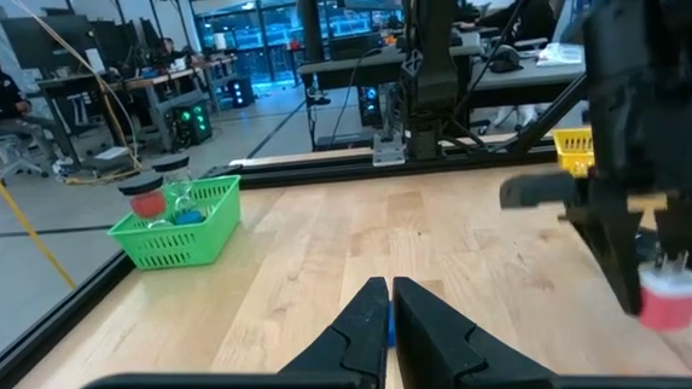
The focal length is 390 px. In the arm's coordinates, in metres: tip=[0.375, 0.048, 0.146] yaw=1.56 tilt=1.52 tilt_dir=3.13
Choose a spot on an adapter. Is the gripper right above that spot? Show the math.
Adapter: pixel (669, 300)
Where the gripper would land: below the picture
Error right in the picture ≈ 0.175 m
Error up in the picture ≈ 0.108 m
Picture right, in the arm's axes = (cos(yaw), sin(yaw)) = (cos(1.56), sin(1.56)) = (0.011, 1.000)
Picture up, in the arm's axes = (-sin(yaw), cos(yaw)) = (-1.000, 0.011)
Move = error right · picture right + error up · picture up = 0.175 · (0.011, 1.000) + 0.108 · (-1.000, 0.011) = (-0.106, 0.176) m
Goal = tip + move = (0.375, 0.048) + (-0.106, 0.176) = (0.269, 0.224) m
Distance to move = √((-0.106)² + 0.176²) = 0.205 m
Lined up (within 0.02 m)? 0.205 ≥ 0.02, so no
